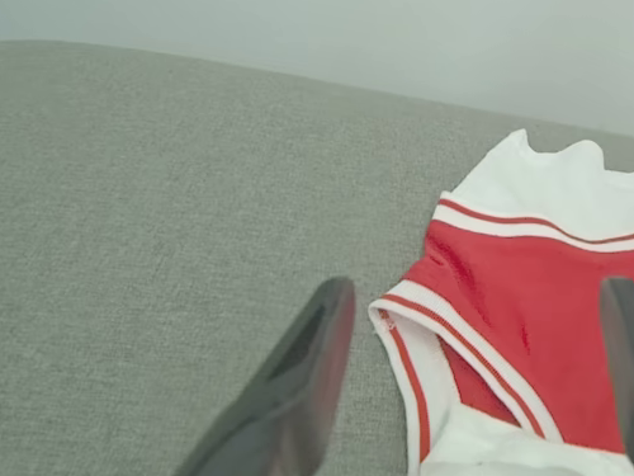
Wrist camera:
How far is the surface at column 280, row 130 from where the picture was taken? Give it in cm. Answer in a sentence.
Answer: The camera is separated from the surface at column 280, row 130 by 36.9 centimeters.
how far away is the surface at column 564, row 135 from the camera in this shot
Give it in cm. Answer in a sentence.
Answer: From where the picture was taken, the surface at column 564, row 135 is about 39.6 centimeters away.
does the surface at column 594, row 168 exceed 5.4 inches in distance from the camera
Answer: yes
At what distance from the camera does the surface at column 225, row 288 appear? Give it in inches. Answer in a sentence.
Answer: The surface at column 225, row 288 has a depth from the camera of 10.4 inches.
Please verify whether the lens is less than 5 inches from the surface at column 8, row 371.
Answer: no
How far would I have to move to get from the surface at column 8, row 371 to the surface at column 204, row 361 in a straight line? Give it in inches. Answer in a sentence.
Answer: The Euclidean distance from the surface at column 8, row 371 to the surface at column 204, row 361 measures 2.5 inches.
